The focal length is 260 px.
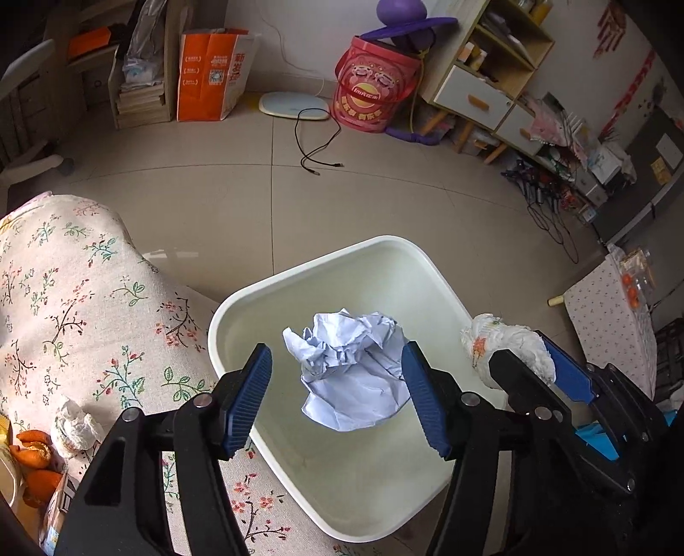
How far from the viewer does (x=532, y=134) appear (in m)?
0.877

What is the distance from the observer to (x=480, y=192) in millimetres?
931

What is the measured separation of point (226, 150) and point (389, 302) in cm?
64.2

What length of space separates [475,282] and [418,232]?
213mm

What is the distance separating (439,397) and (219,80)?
36.45 inches

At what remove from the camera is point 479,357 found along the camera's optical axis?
0.126 metres

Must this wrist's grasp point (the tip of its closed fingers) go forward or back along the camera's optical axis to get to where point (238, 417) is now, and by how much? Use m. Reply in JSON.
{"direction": "back", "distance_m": 0.059}

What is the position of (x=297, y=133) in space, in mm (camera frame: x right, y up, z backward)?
(-127, 490, -755)

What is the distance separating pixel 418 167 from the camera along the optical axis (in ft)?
2.806

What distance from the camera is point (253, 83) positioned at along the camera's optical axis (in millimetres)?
809

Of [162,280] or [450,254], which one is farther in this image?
[450,254]

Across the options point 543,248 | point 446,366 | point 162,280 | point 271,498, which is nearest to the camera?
point 271,498

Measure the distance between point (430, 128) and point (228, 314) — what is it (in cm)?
111.7

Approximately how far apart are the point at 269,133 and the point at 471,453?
34.83 inches

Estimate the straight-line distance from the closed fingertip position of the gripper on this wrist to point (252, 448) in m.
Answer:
0.097

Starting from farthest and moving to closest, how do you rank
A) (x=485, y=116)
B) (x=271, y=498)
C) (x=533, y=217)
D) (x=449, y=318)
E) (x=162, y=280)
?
(x=533, y=217), (x=485, y=116), (x=449, y=318), (x=162, y=280), (x=271, y=498)

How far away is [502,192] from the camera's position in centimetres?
102.1

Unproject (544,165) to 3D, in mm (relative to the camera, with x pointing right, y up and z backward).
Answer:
(1234, 697, -1076)

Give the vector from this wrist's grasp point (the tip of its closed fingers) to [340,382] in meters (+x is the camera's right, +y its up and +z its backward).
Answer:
(0.003, -0.019, -0.004)

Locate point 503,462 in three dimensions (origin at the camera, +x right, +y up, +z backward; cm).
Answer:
(40.8, -43.9, -43.3)

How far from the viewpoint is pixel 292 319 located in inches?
9.44

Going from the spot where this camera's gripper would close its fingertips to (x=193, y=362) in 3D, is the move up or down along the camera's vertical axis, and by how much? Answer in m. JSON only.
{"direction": "down", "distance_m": 0.021}

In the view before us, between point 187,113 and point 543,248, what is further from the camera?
point 543,248

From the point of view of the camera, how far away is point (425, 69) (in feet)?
2.338

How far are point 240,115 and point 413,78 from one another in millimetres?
635

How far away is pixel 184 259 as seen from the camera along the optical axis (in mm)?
466
